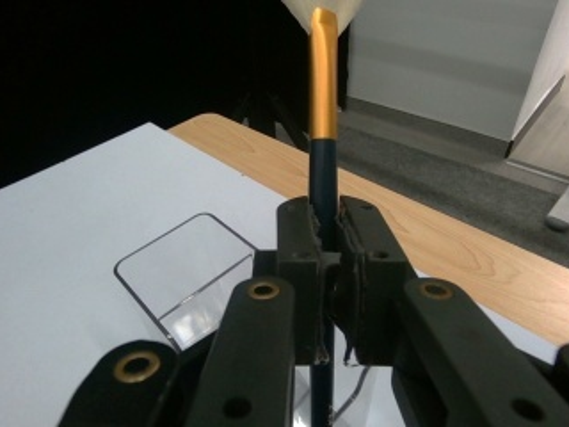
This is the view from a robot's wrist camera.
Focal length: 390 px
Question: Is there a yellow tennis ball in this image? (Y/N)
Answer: N

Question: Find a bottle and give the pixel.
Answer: not in the image

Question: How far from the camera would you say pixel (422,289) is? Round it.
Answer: 3 in

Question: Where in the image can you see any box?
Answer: (182,271)

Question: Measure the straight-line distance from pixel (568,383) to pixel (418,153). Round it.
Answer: 65 in

